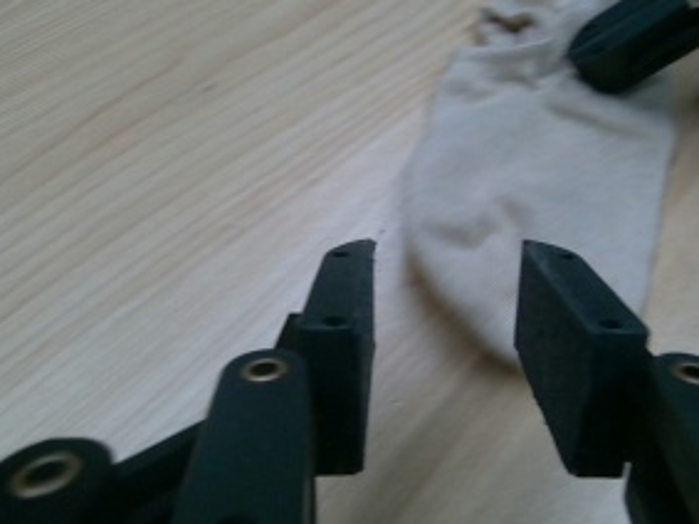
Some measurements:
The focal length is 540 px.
**Question:** How far does the sock at (539, 169) lie from the point of view of this shot?
**Answer:** 17.0 centimeters.

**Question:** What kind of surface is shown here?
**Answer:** It is a light surface with a wood grain.

**Question:** distance between the sock at (539, 169) and the surface at (549, 283)?
**Answer:** 9.6 centimeters.

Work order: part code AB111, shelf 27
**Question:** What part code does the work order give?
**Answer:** AB111

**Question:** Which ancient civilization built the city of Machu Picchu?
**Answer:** The Inca

**Question:** Distance of the surface at (144, 107) from the lens?
**Answer:** 19.8 centimeters.

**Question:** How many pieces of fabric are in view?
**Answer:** Just one.

**Question:** Find the depth of the surface at (549, 283).
**Answer:** 8.5 centimeters.

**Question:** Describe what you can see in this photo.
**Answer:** A pale, crumpled piece of fabric lies on a light wood-grain surface. The black jaws of a gripper reach in from the bottom, and another dark object touches the fabric at the top right. The picture is somewhat blurry.

